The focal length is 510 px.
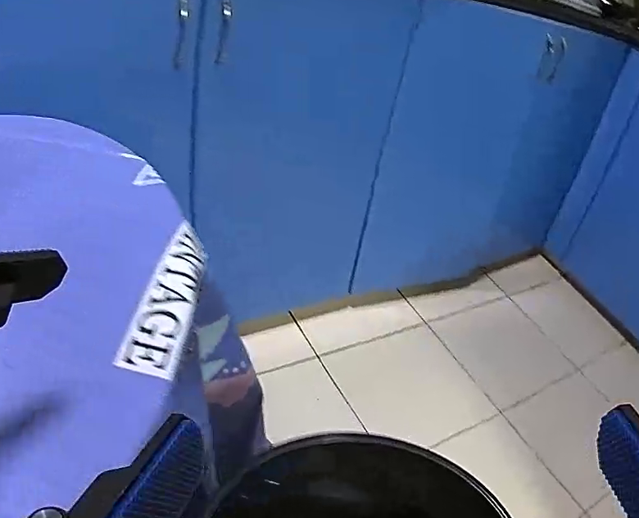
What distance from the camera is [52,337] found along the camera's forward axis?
0.905ft

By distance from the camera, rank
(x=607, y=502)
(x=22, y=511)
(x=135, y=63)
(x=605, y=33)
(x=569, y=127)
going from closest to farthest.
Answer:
(x=22, y=511), (x=135, y=63), (x=607, y=502), (x=605, y=33), (x=569, y=127)

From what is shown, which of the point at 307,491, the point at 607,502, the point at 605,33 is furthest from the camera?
the point at 605,33

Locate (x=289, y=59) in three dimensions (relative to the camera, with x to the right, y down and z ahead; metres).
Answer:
(-0.053, -0.303, 0.725)

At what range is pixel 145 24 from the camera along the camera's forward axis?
0.594 metres

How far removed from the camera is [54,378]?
0.254m

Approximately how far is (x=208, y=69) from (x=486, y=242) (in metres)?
0.871

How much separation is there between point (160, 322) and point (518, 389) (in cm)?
95.9

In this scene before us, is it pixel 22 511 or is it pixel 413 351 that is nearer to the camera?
pixel 22 511

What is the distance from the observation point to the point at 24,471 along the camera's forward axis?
0.673 feet

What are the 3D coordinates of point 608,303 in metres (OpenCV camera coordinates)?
(0.819, 0.126, 1.263)

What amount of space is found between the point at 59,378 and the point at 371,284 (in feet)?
3.116

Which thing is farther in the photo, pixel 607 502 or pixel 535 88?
pixel 535 88

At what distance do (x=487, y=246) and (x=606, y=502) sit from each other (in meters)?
0.720

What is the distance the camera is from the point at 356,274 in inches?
44.18

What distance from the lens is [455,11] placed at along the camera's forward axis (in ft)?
2.573

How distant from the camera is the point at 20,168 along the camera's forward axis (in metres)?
0.414

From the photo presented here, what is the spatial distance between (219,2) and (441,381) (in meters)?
0.855

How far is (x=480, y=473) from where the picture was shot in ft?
2.845

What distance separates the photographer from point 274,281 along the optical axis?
1021 mm

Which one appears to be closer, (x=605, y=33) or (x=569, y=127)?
(x=605, y=33)

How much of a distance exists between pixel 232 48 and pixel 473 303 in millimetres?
899

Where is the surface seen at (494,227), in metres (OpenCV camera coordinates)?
(0.452, -0.083, 1.251)
